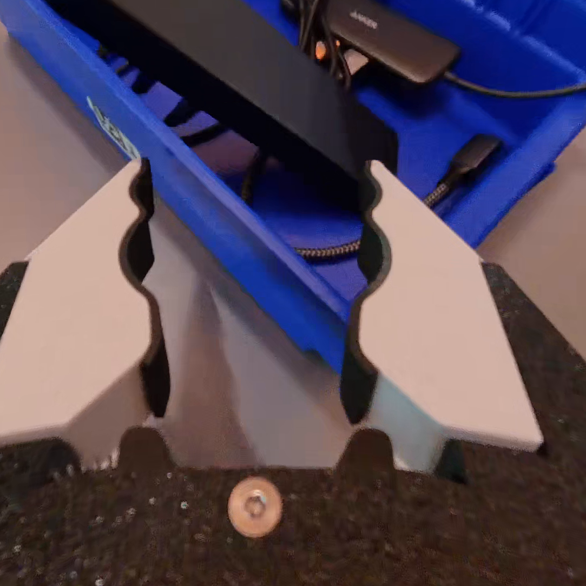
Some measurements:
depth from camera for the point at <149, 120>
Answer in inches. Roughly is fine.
5 inches
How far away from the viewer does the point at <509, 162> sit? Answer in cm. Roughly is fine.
19 centimetres
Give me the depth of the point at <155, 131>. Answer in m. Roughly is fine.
0.12 metres
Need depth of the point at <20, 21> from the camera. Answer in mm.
174 millimetres
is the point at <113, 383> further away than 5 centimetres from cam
yes
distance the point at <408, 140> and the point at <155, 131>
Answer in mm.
171 millimetres
